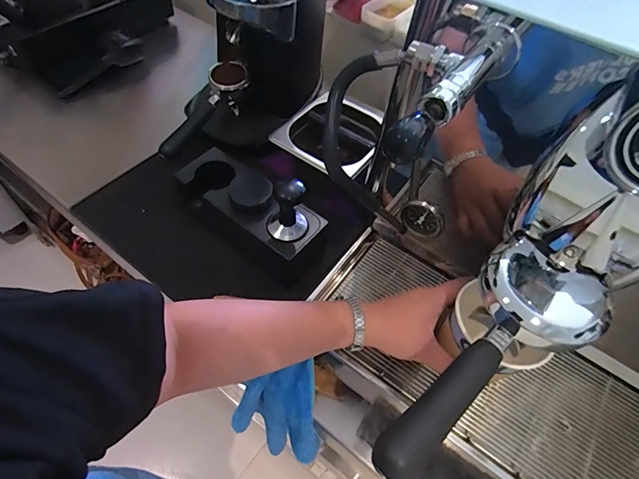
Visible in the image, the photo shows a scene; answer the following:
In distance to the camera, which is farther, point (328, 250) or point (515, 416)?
point (328, 250)

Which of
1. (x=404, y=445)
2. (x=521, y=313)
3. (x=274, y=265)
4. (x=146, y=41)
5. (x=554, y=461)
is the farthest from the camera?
(x=146, y=41)

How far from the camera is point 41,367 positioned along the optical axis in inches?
7.18

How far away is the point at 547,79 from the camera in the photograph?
2.433ft

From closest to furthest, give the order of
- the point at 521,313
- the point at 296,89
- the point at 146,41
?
the point at 521,313 → the point at 296,89 → the point at 146,41

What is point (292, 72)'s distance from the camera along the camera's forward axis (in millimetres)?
720

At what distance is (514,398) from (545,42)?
59.6cm

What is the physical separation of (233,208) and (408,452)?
40.4 cm

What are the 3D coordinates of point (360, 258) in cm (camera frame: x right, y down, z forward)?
(5.3, 2.5, 53.2)

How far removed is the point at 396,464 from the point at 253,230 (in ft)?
1.235

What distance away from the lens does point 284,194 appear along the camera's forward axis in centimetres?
51.5

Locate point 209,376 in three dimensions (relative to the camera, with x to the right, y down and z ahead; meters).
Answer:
(-0.097, 0.120, 0.345)

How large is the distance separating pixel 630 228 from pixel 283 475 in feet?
3.813

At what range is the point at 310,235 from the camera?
1.875ft

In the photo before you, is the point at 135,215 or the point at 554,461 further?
the point at 135,215

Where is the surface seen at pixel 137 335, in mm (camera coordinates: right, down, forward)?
(-114, 60, 245)

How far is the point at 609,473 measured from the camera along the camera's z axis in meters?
0.412

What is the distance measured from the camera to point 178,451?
1.136 m

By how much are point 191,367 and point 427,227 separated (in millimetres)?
317

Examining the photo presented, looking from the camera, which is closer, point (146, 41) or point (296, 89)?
point (296, 89)

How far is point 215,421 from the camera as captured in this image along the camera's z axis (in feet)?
3.875

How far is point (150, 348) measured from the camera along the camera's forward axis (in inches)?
9.84

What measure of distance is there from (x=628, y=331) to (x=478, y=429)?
0.278 metres
